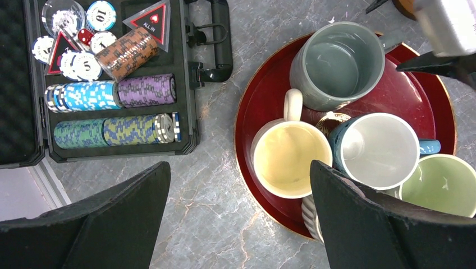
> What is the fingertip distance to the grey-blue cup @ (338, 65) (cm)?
27.3 cm.
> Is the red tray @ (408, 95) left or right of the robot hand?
Right.
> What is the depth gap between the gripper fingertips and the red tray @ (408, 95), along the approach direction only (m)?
0.184 m.
